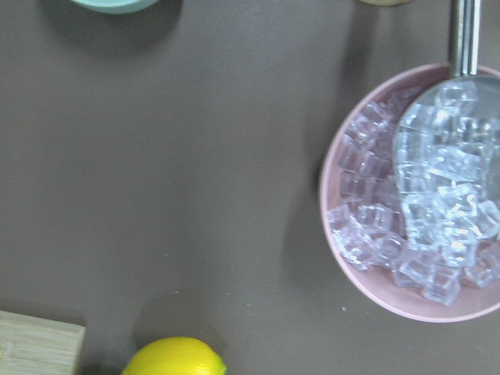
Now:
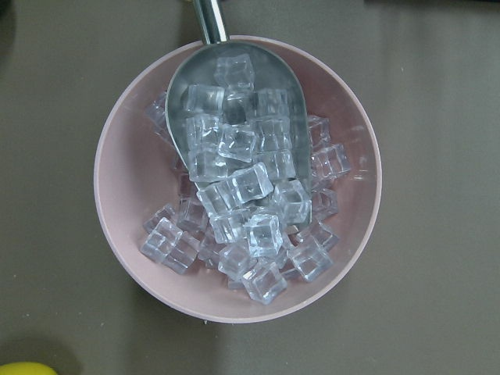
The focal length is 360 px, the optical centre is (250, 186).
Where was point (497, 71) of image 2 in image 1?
out of view
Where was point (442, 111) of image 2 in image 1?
out of view
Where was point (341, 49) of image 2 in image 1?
out of view
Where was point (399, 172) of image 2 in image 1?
out of view
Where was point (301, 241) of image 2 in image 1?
out of view
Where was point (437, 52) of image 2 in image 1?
out of view
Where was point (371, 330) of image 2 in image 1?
out of view
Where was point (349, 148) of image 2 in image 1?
out of view
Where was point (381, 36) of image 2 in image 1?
out of view
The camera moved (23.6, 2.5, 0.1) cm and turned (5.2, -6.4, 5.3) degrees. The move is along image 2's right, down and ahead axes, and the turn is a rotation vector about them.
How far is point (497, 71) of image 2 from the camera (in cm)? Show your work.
Match in image 1: out of view, so can't triangulate
Depth by eye ~ 34.5 cm
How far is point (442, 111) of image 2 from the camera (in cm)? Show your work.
Match in image 1: out of view, so can't triangulate
Depth by eye ~ 34.4 cm
